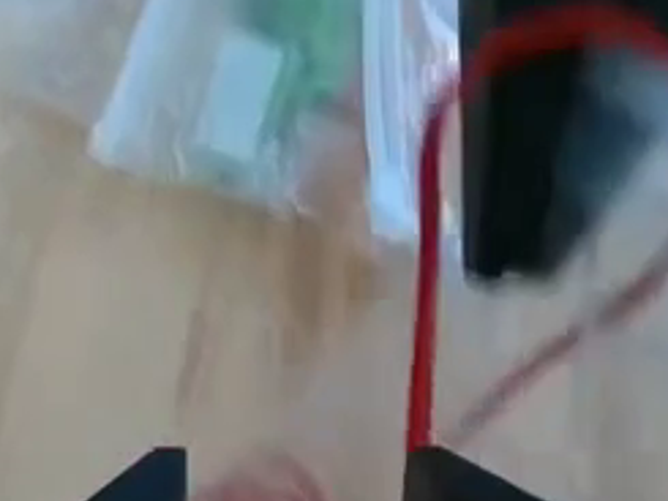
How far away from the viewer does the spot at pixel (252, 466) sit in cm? 23.5 centimeters
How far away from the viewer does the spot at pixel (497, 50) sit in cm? 10.2 centimeters
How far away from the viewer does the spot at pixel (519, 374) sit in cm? 29.3 centimeters
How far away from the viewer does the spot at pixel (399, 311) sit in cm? 28.7 centimeters
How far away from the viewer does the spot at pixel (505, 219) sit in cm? 10.4 centimeters
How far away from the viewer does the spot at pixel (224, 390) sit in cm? 24.4 centimeters
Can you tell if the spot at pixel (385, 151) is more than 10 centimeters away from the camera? yes
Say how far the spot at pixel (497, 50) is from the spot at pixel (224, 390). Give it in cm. 16.3 centimeters
